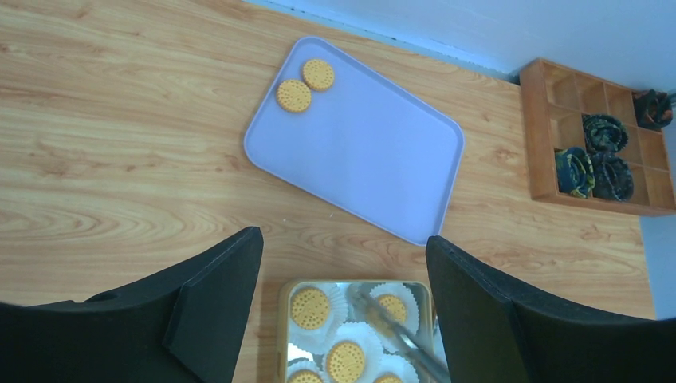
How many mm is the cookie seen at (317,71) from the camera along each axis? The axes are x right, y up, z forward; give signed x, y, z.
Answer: (-38, 178, 496)
